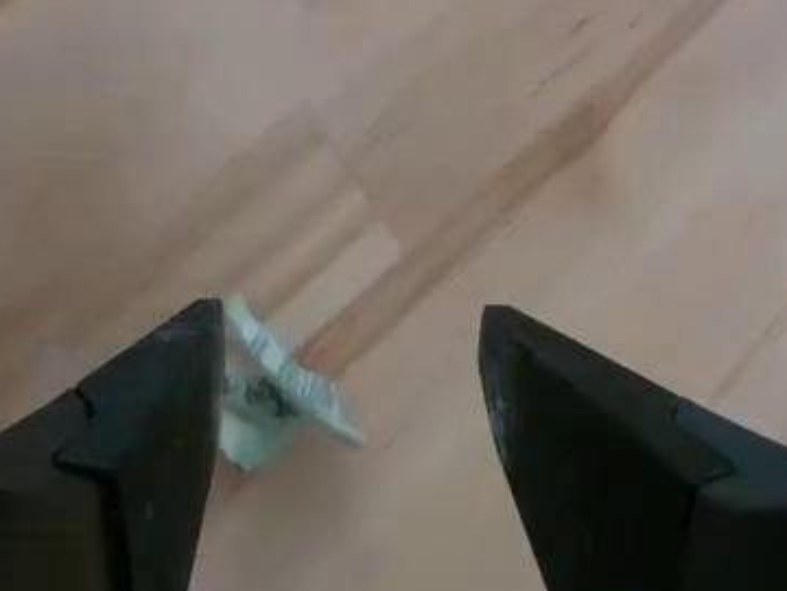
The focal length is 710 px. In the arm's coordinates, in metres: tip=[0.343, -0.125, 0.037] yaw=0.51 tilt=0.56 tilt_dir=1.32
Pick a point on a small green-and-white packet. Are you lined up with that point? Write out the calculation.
Small green-and-white packet: pixel (276, 392)
Spot straight below the gripper: (263, 317)
Offset right in the picture ≈ 0.002 m
Offset up in the picture ≈ -0.015 m
Picture right, in the arm's axes = (cos(yaw), sin(yaw)) = (cos(0.51), sin(0.51)) = (0.873, 0.488)
Picture up, in the arm's axes = (-sin(yaw), cos(yaw)) = (-0.488, 0.873)
Move = offset right × picture right + offset up × picture up = 0.002 × (0.873, 0.488) + (-0.015) × (-0.488, 0.873) = (0.009, -0.012) m
Goal = tip + move = (0.343, -0.125) + (0.009, -0.012) = (0.352, -0.137) m
Distance to move = √(0.009² + (-0.012)²) = 0.015 m
Lined up (within 0.02 m)? 0.015 < 0.02, so yes
